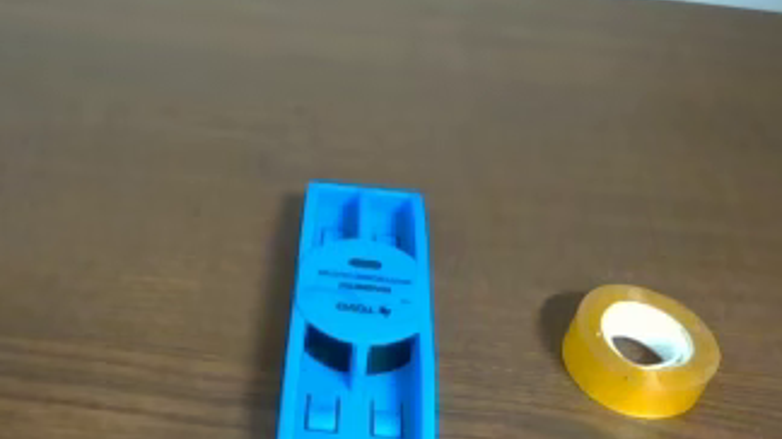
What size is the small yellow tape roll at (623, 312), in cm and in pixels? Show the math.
True size ≈ 5.2 cm
Edge pixels: (575, 320), (704, 385)
Apparent size = √((704 − 575)² + (385 − 320)²) = 144 px
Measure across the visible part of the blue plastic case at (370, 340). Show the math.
True size ≈ 5.1 cm
Edge pixels: (290, 332), (432, 347)
Apparent size = √((432 − 290)² + (347 − 332)²) = 143 px
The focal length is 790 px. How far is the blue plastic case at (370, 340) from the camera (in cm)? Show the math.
Depth = focal length × true size ÷ apparent size = 790 × 5.1 ÷ 143 = 28.2 cm
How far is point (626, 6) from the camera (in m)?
0.603
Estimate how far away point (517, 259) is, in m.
0.360
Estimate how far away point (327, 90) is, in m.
0.455
